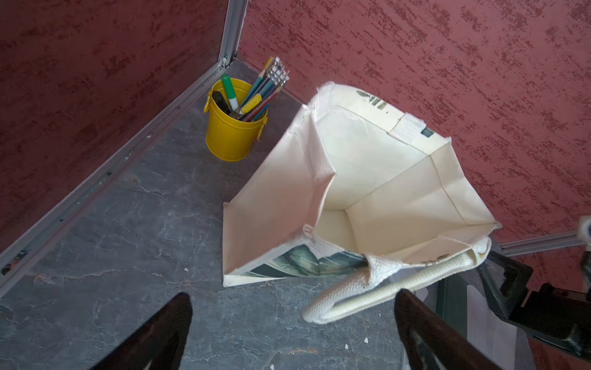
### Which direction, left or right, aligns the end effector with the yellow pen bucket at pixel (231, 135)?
Left

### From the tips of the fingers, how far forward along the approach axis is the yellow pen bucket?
12 inches

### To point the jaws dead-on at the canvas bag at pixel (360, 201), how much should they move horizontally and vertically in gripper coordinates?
Right by 5 inches; down by 5 inches

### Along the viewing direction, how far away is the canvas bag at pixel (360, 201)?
17 inches

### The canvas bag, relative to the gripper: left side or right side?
Right

